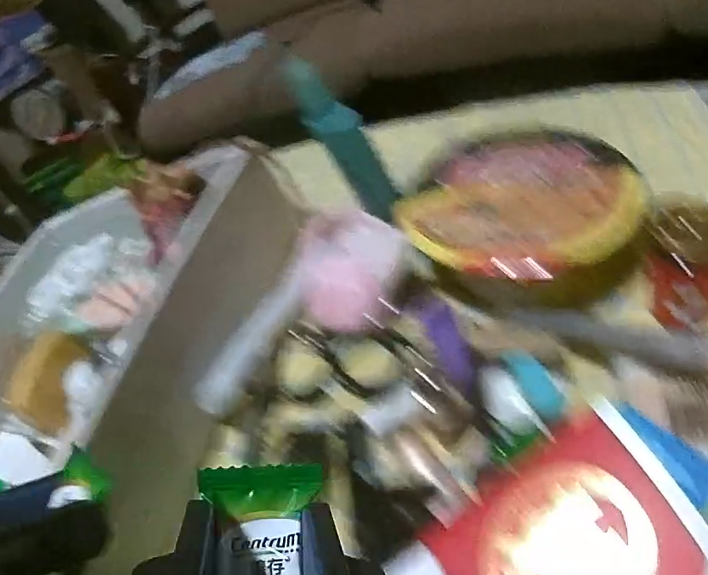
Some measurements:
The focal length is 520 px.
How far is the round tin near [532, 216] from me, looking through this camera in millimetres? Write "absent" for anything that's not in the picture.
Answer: I'd say 310 mm.
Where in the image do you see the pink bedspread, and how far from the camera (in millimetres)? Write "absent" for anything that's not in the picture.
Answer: absent
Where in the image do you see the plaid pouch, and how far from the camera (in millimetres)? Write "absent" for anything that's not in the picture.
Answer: absent
